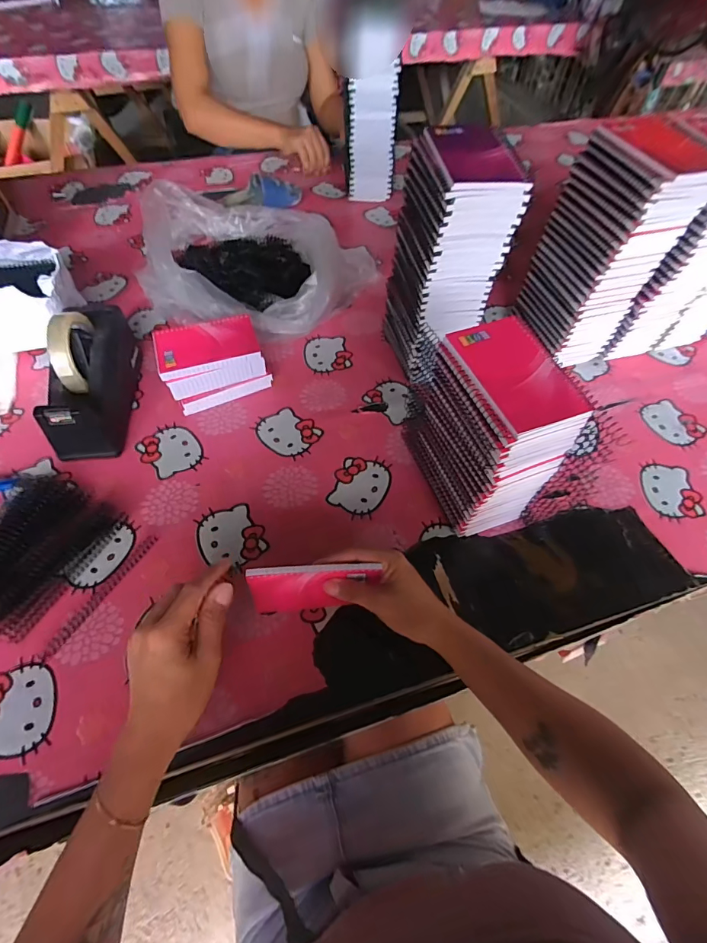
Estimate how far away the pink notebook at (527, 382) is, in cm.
39.2
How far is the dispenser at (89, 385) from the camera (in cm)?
56.0
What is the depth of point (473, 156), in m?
0.435
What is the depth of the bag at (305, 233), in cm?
71.2
